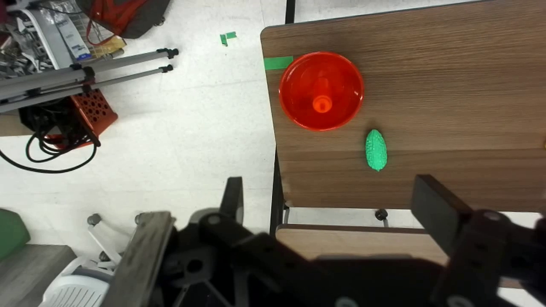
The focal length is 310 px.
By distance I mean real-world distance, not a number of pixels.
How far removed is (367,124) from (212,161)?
1215 mm

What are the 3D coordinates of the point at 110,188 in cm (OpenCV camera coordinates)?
(-104.8, 22.2, 201.7)

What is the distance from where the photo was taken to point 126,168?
189.8cm

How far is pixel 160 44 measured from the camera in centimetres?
142.6

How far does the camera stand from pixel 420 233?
0.788m

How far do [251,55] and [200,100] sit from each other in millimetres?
360

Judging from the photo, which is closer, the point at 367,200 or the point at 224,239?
the point at 224,239

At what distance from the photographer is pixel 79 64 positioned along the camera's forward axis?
3.470 feet

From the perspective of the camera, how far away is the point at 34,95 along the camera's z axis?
37.91 inches

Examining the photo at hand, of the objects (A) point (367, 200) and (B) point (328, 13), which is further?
(B) point (328, 13)

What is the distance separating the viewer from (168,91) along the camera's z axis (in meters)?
1.559

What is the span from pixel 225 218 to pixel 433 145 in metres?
0.671

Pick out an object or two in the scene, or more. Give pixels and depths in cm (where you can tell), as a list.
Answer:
- bowl (295, 104): 64.6 cm
- bottle (322, 96)

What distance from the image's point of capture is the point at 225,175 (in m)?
1.797

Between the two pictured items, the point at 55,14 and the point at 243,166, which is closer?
the point at 55,14

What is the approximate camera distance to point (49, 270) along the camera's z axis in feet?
7.269

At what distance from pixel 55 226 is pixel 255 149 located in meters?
1.770

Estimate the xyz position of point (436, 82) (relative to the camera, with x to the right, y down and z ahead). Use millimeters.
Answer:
(315, -138, 607)
